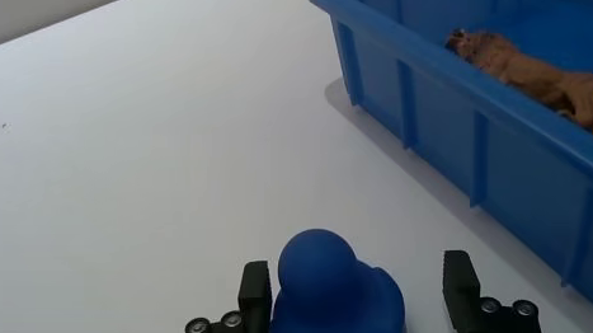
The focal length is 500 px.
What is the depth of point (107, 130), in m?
0.28
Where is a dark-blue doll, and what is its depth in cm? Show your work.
Position in the image: (334, 309)
Opposite edges: (273, 306), (404, 306)
Apparent size = 404 − 273 = 131 px
Physical size ≈ 4.2 cm
Depth = focal length × physical size / apparent size = 500 × 4.2 / 131 = 16.0 cm
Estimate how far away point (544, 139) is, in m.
0.14
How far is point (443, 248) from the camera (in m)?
0.19
